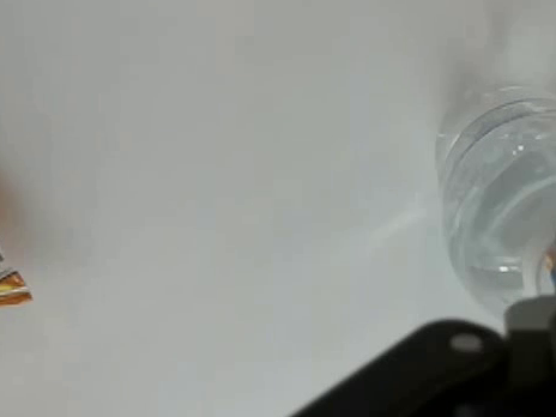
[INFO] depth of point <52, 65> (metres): 0.408
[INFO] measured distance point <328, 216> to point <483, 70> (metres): 0.096
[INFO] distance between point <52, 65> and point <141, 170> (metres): 0.058
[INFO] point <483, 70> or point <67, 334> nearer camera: point <483, 70>
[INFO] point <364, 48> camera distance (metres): 0.384
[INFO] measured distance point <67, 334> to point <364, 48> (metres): 0.191
